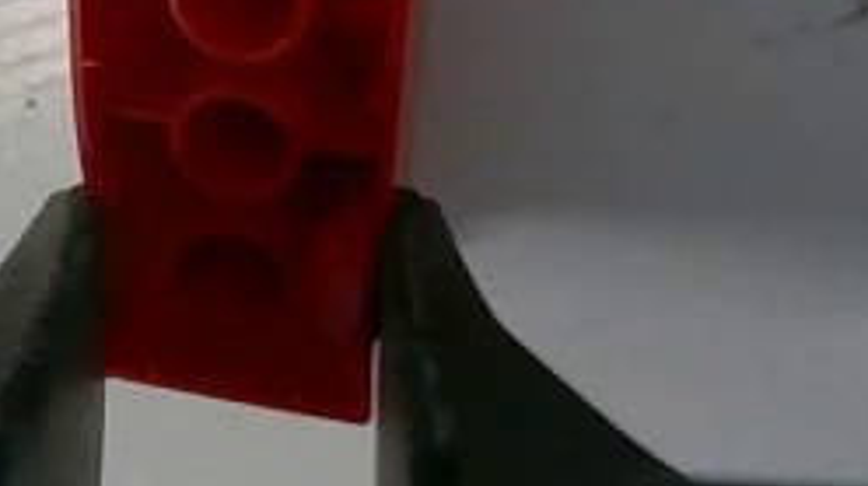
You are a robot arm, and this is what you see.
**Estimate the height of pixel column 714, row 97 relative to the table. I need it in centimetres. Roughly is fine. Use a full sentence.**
Measured up from the table, pixel column 714, row 97 is at 0 cm.

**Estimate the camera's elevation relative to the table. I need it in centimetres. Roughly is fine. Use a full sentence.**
The lens's height over the table is 13 cm.

